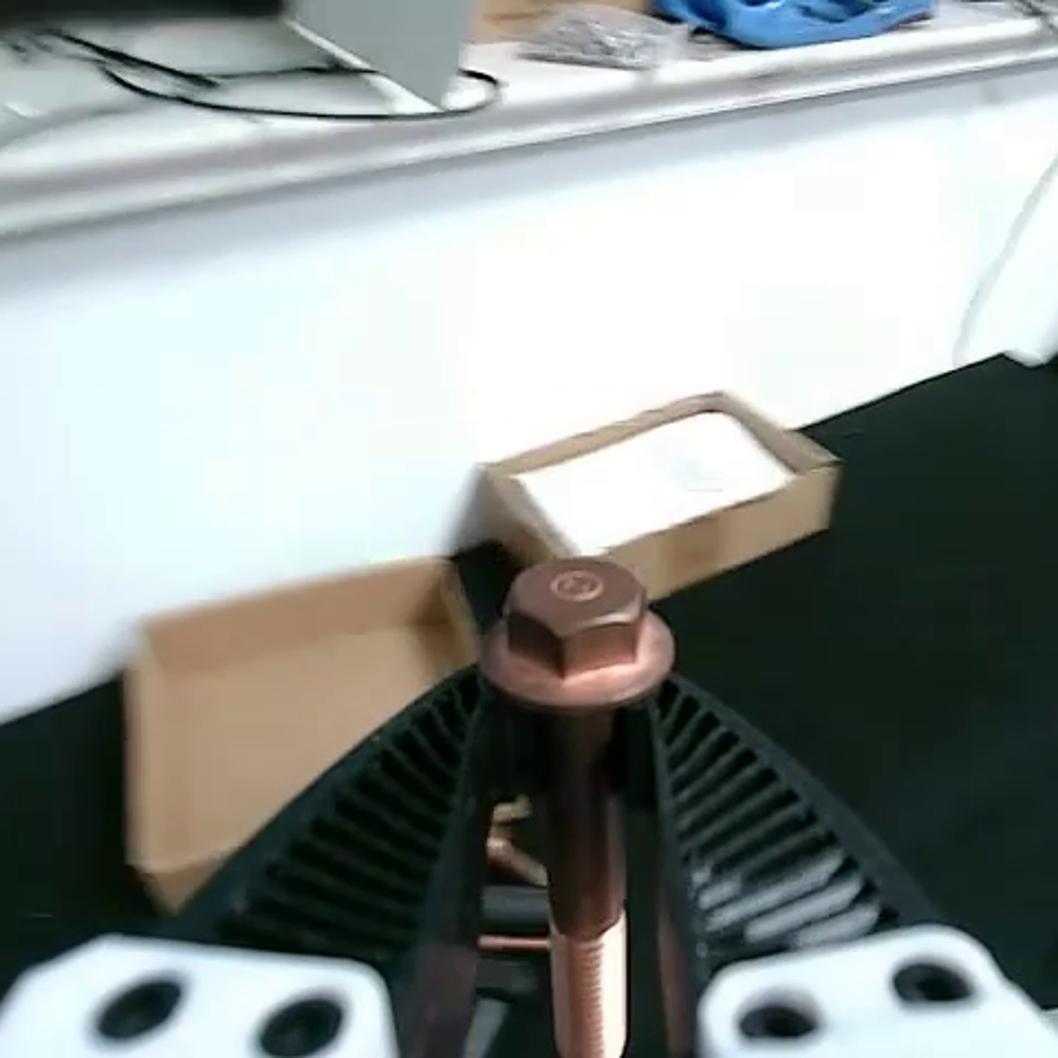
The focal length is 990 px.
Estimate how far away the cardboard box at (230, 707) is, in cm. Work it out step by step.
Actual size ~ 16.4 cm
Edge pixels: (129, 793), (404, 562)
Size in the image = sqrt((404 - 129)**2 + (793 - 562)**2) = 359 px
Distance = focal length * actual size / size in the image = 990 * 16.4 / 359 = 45.2 cm
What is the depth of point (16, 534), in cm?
45.6
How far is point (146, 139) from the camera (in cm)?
39.9
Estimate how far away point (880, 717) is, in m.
0.506
